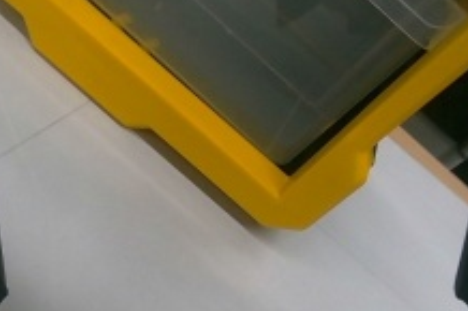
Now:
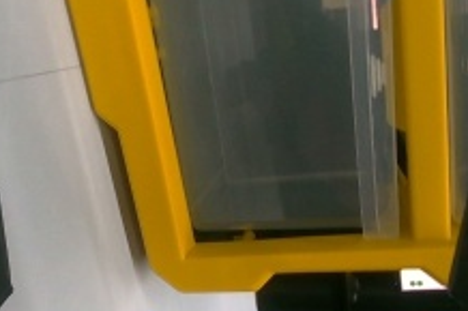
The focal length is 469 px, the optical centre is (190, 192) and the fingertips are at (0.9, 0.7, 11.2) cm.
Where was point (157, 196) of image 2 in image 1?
[216, 157]
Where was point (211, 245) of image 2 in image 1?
[301, 167]
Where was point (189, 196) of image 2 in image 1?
[256, 140]
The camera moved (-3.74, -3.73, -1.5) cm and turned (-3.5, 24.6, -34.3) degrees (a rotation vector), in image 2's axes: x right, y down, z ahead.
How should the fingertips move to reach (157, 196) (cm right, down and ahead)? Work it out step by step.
In image 1: (216, 157)
Lens distortion: small
Without the rotation = (216, 157) rotated by (3.5, -24.6, 34.3) degrees = (44, 87)
Shift in x = 44 - 157 = -113 px
Pixels from centre = 44 - 190 = -146 px
Depth = (focal length · move right - pixels from centre · move ahead) / shift = (469 · (-3.74) - (-146) · (-1.5)) / (-113) = (-1754.06 - 219) / (-113) = -1973.06 / (-113) = 17.5 cm
Right of the camera = (x - centre x) · depth / focal length = (157 - 190) · 17.5 / 469 = -1.2 cm
Down from the camera = (y - centre y) · depth / focal length = (196 - 192) · 17.5 / 469 = 0.1 cm
Offset = (right, down, depth) - fingertips = (-1.2, 0.1, 17.5) - (0.9, 0.7, 11.2) = (-2.1, -0.6, 6.3) cm
Would closing now pinch that exact spot? no
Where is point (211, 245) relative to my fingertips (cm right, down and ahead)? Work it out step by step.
In image 1: (301, 167)
Lens distortion: small
Without the rotation = (301, 167) rotated by (3.5, -24.6, 34.3) degrees = (112, 147)
Shift in x = 112 - 211 = -99 px
Pixels from centre = 112 - 190 = -78 px
Depth = (focal length · move right - pixels from centre · move ahead) / shift = (469 · (-3.74) - (-78) · (-1.5)) / (-99) = (-1754.06 - 117) / (-99) = -1871.06 / (-99) = 18.9 cm
Right of the camera = (x - centre x) · depth / focal length = (211 - 190) · 18.9 / 469 = 0.8 cm
Down from the camera = (y - centre y) · depth / focal length = (245 - 192) · 18.9 / 469 = 2.1 cm
Offset = (right, down, depth) - fingertips = (0.8, 2.1, 18.9) - (0.9, 0.7, 11.2) = (-0.1, 1.4, 7.7) cm
Would closing now pinch that exact spot? no
